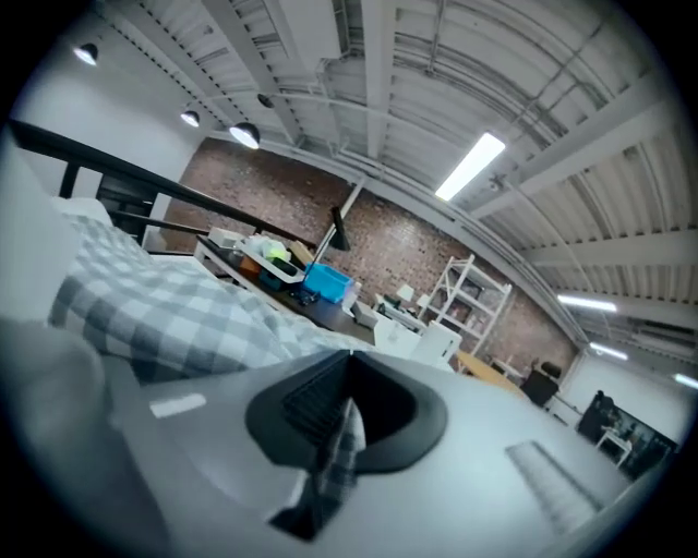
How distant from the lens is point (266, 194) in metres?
3.06

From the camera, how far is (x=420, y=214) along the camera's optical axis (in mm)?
2729

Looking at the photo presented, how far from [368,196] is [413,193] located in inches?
32.05

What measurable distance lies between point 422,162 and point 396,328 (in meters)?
2.56

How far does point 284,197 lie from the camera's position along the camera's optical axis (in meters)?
3.02

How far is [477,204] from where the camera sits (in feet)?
6.56

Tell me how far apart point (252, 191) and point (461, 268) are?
4384mm

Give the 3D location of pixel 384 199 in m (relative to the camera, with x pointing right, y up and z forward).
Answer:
(0.584, 1.284, 2.821)

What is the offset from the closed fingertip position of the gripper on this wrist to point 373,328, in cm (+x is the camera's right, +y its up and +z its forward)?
(13.3, -28.9, 83.0)

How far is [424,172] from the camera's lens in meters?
2.37

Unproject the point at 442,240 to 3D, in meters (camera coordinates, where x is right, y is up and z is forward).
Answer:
(1.616, 0.548, 2.720)

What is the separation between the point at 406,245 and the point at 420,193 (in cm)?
91.3

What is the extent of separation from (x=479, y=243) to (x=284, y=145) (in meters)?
4.32

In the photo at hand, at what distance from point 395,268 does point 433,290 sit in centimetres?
79.8

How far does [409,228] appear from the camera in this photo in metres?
2.78

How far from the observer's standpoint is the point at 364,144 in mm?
2393

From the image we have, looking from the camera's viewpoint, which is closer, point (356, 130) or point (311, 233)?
point (356, 130)

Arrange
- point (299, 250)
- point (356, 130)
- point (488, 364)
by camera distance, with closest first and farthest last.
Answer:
point (299, 250), point (356, 130), point (488, 364)

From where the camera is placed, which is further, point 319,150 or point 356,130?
point 319,150

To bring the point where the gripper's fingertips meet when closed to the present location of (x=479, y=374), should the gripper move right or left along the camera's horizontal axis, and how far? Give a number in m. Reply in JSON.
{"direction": "right", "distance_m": 1.134}

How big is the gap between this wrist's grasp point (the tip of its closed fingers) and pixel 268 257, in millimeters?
804

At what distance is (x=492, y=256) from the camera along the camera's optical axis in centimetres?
258.1

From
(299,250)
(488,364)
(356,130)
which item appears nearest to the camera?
(299,250)

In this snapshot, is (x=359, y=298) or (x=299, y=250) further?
(x=359, y=298)

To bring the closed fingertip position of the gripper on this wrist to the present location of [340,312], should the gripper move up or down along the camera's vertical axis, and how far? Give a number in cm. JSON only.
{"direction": "down", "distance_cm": 19.2}

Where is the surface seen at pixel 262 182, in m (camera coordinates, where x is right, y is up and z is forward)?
(-1.950, 1.919, 3.070)

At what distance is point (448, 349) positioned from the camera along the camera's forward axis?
0.74 m
